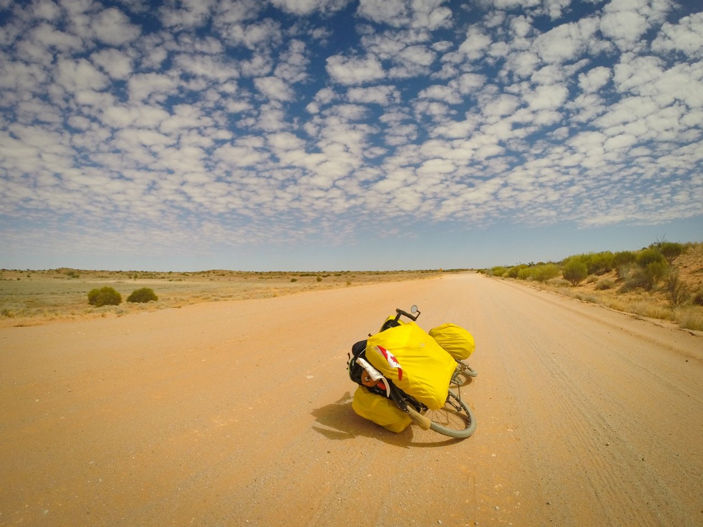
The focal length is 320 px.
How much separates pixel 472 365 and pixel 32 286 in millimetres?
45271

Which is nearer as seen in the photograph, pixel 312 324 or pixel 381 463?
pixel 381 463

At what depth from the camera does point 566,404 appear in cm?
421

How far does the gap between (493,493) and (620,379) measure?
12.9 ft

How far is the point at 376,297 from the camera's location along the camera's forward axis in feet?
61.9

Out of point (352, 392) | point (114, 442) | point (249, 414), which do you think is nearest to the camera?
point (114, 442)

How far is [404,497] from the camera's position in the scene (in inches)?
101

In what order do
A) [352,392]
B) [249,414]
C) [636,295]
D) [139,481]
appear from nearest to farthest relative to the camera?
[139,481] → [249,414] → [352,392] → [636,295]

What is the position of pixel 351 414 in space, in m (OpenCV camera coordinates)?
(0.00, 1.91, 4.04)

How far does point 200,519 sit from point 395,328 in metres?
2.39

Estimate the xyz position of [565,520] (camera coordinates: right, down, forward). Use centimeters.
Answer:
(158, 189, 235)

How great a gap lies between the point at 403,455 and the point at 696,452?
9.46 feet

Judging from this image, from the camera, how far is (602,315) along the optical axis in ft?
36.0

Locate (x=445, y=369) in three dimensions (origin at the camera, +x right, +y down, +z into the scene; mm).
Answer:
(1062, 1199, 3592)

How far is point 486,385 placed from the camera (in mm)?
4918

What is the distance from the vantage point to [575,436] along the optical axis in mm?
3449

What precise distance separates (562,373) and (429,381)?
11.3 ft

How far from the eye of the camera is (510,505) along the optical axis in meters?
2.49

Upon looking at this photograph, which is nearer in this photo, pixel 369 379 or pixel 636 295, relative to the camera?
pixel 369 379

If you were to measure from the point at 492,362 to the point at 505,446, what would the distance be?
291 cm

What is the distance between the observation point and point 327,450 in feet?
10.6

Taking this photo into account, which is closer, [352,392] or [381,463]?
[381,463]

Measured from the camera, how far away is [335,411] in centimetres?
409
